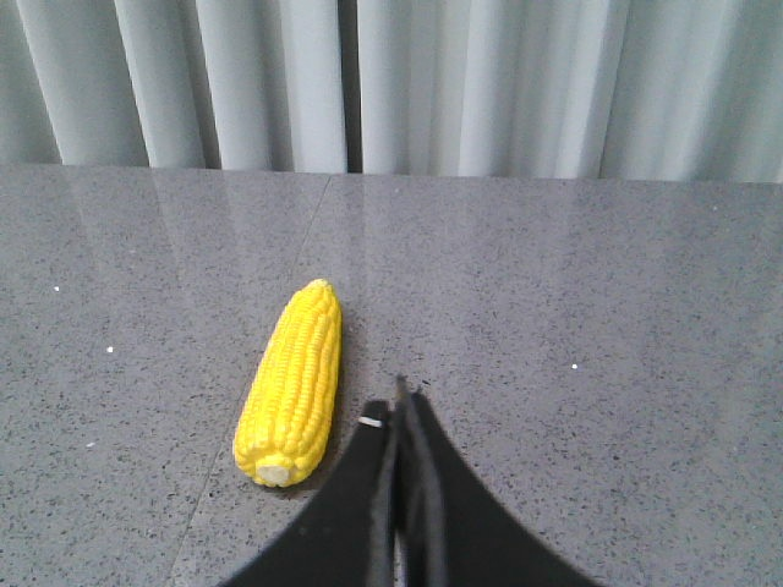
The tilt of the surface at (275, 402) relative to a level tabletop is 7 deg.
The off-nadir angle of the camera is 56 deg.
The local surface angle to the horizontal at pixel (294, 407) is 16 deg.
